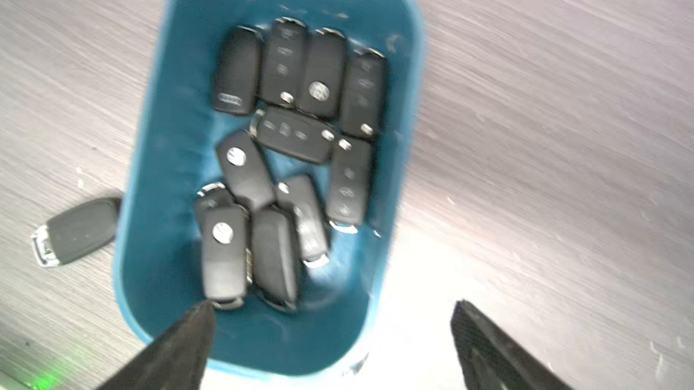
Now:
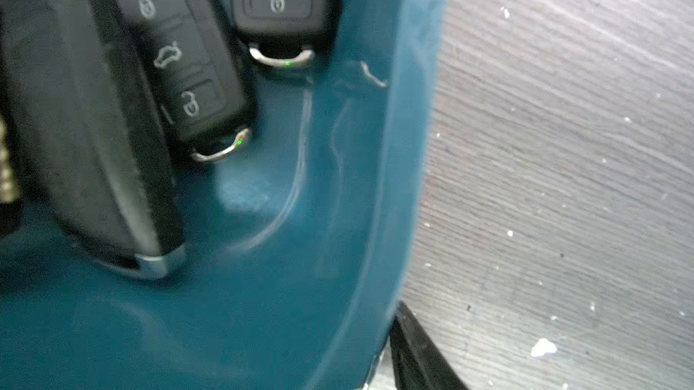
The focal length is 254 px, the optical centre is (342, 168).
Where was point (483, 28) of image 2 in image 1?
[447, 207]
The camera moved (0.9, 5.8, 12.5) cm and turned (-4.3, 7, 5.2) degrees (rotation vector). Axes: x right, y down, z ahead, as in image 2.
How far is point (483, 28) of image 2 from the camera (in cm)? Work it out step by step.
Same point in image 1: (447, 207)
Lens distortion: small, but non-square pixels can throw off triangulation
Depth by eye ≈ 9.8 cm
